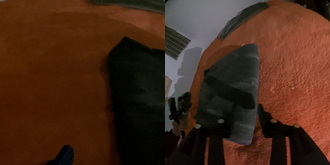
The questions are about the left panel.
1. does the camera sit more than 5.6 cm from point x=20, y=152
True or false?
true
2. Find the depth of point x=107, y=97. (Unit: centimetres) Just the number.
17.3
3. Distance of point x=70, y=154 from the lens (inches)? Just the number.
4.0
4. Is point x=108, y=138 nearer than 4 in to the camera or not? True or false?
false
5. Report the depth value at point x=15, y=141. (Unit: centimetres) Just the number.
13.5
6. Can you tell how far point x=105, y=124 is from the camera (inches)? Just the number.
5.9
